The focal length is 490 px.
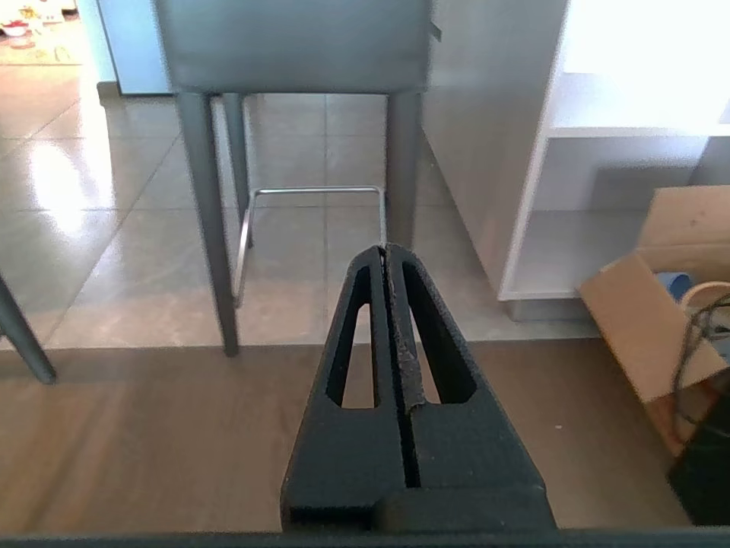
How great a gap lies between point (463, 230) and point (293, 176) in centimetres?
65.0

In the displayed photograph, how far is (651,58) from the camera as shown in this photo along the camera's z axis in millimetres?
1102

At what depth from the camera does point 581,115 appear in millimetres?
871

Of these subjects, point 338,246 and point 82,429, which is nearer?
point 82,429

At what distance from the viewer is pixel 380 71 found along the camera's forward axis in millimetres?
722

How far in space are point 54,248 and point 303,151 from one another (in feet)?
3.099

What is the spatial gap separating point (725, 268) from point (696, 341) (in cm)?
34.5

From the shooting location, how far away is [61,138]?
6.510 feet

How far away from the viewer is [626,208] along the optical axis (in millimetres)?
1319

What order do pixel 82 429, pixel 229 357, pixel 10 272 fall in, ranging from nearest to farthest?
pixel 82 429 < pixel 229 357 < pixel 10 272

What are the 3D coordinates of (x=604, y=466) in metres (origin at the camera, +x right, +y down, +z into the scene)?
(0.415, 0.333, 0.863)

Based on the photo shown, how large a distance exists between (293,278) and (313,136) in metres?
0.969

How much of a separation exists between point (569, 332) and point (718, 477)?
429mm

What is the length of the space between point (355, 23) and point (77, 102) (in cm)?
222.3

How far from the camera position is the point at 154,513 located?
76.5 centimetres

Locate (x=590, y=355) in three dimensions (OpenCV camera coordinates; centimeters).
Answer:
(48.2, 17.4, 107.0)

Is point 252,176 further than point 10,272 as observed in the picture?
Yes

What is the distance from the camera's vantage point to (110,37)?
2.266 m

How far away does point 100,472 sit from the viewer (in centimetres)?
81.6

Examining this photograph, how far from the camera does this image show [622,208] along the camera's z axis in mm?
1319

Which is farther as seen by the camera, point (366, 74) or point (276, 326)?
point (276, 326)

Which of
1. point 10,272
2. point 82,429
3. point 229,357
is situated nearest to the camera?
point 82,429

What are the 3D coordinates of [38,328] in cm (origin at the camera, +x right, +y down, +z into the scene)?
(-74.4, 12.4, 108.5)
